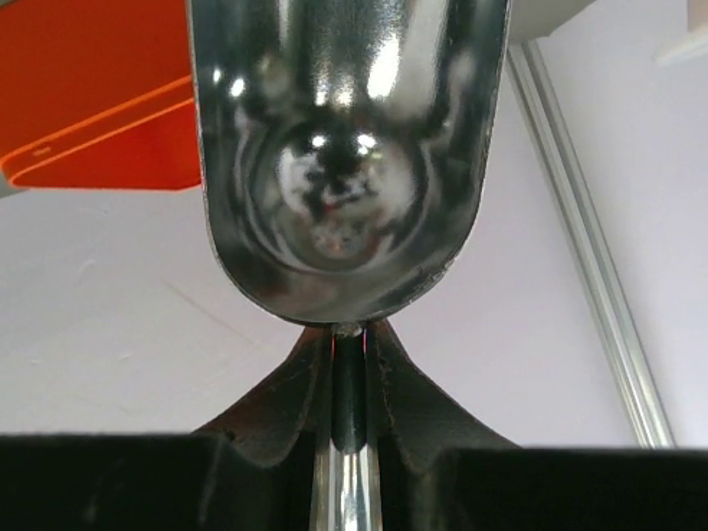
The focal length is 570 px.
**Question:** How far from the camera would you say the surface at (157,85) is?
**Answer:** 20.4 centimetres

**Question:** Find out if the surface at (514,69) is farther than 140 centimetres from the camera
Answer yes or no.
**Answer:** No

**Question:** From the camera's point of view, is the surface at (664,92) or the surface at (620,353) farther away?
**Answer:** The surface at (620,353)

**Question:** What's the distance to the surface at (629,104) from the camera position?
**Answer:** 53.4 centimetres

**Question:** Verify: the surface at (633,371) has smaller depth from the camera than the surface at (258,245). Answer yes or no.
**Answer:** No

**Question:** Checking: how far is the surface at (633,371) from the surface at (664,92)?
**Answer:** 32.3 centimetres

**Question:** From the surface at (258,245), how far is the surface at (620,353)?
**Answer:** 63.6 centimetres

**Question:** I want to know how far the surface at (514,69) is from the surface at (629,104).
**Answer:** 14.5 centimetres

